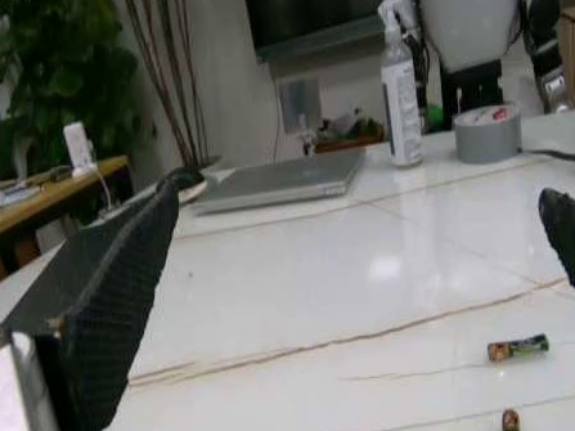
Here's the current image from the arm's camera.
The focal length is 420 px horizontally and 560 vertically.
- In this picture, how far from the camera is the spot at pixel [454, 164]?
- 666mm
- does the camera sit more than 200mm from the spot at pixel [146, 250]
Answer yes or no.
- no
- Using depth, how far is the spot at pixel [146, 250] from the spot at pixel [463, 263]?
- 397mm
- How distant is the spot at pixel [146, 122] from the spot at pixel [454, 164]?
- 2748mm
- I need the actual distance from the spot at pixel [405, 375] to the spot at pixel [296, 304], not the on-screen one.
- 155mm
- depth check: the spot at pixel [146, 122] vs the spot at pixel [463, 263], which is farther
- the spot at pixel [146, 122]
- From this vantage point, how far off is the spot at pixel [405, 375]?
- 329mm
